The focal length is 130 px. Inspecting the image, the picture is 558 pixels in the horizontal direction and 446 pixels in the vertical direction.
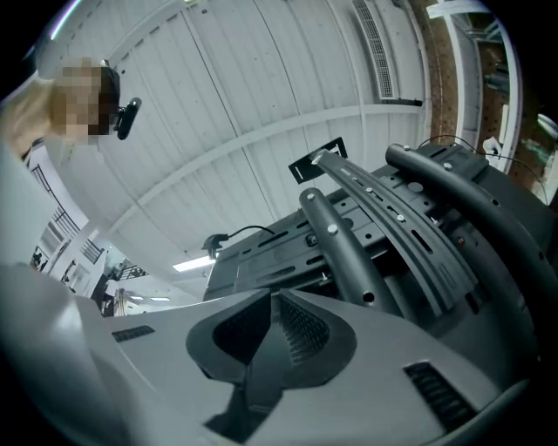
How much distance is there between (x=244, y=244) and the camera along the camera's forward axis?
0.543 meters

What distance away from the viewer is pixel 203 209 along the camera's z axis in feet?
5.844

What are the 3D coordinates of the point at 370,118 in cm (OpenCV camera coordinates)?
(114.1, -130.2, 116.6)

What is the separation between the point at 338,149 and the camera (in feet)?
1.575

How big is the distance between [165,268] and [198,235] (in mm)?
1843

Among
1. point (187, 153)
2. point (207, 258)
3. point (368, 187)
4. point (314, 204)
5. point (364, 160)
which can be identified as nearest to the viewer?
point (314, 204)

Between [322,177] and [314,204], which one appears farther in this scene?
[322,177]

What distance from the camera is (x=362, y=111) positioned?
106.0cm

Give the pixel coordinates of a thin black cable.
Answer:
(214, 240)

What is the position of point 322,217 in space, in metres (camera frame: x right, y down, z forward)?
(0.056, -0.007, 0.160)

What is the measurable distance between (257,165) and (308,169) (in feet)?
3.689

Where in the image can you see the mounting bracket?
(410,234)

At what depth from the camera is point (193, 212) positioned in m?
1.785

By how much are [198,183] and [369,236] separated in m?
1.878

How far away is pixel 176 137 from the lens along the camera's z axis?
44.38 inches

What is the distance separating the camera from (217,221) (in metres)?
1.949

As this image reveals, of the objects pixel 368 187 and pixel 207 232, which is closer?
pixel 368 187

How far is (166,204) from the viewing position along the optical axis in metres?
1.631

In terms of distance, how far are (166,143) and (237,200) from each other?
1184 mm
